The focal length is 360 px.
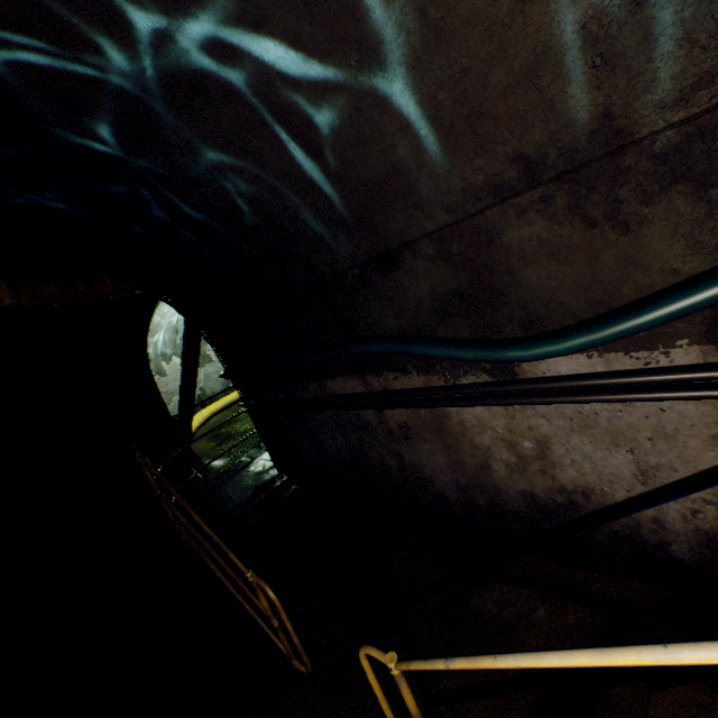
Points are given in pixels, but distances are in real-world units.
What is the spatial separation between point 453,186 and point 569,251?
2.29 ft

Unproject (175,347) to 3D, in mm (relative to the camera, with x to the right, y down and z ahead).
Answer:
(-6650, -427, 13016)

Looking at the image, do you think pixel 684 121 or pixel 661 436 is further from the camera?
pixel 661 436

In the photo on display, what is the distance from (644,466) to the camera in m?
2.08

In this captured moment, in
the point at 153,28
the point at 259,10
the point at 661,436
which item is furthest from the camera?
the point at 661,436

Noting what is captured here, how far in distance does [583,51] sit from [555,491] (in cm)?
245

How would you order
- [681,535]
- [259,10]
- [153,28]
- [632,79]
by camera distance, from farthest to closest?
[681,535]
[153,28]
[259,10]
[632,79]

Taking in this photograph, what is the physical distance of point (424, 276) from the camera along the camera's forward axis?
95.0 inches

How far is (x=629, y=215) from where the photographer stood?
1.64 m

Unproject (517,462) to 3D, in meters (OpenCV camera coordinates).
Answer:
(1.16, 0.76, 2.61)

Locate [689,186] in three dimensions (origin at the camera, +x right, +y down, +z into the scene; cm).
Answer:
(136, -71, 148)

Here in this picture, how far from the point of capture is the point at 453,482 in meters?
3.10

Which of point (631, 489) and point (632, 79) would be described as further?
point (631, 489)

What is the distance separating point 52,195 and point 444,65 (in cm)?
316

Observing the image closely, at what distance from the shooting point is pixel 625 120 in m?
1.47

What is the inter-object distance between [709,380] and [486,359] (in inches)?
40.4

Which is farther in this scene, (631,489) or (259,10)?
(631,489)

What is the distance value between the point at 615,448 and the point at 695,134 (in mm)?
1610

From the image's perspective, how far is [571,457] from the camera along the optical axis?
7.67 ft

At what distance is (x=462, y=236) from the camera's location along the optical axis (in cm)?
212

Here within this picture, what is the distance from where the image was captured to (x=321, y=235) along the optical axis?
2.65 meters

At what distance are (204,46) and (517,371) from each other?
2.46 metres

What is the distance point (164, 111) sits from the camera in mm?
2104
